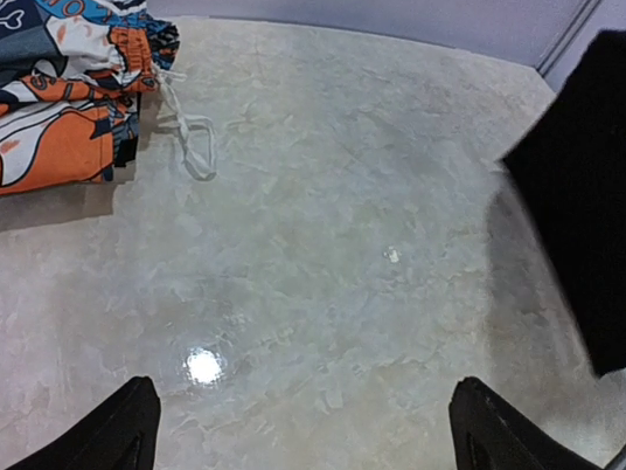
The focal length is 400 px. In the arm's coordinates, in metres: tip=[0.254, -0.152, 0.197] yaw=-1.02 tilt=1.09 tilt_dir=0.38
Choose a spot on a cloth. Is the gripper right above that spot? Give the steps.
Cloth: pixel (44, 57)
Going straight down, the gripper lands at: (221, 431)
Gap right in the image ≈ -0.187 m
Gap up in the image ≈ 0.231 m
Image right, in the arm's axes = (cos(yaw), sin(yaw)) = (cos(-1.02), sin(-1.02)) = (0.523, -0.852)
Image up, in the arm's axes = (-sin(yaw), cos(yaw)) = (0.852, 0.523)
Move = gap right × image right + gap up × image up = -0.187 × (0.523, -0.852) + 0.231 × (0.852, 0.523) = (0.099, 0.280) m
New position = tip + move = (0.254, -0.152) + (0.099, 0.280) = (0.353, 0.128) m
Length of the move = √(0.099² + 0.280²) = 0.297 m
Lined up (within 0.02 m)? 0.297 ≥ 0.02, so no
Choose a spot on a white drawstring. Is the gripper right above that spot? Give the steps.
White drawstring: pixel (201, 166)
Going straight down, the gripper lands at: (221, 431)
Gap right in the image ≈ -0.041 m
Gap up in the image ≈ 0.231 m
Image right, in the arm's axes = (cos(yaw), sin(yaw)) = (cos(-1.02), sin(-1.02)) = (0.523, -0.852)
Image up, in the arm's axes = (-sin(yaw), cos(yaw)) = (0.852, 0.523)
Move = gap right × image right + gap up × image up = -0.041 × (0.523, -0.852) + 0.231 × (0.852, 0.523) = (0.175, 0.156) m
New position = tip + move = (0.254, -0.152) + (0.175, 0.156) = (0.429, 0.004) m
Length of the move = √(0.175² + 0.156²) = 0.234 m
Lined up (within 0.02 m)? 0.234 ≥ 0.02, so no
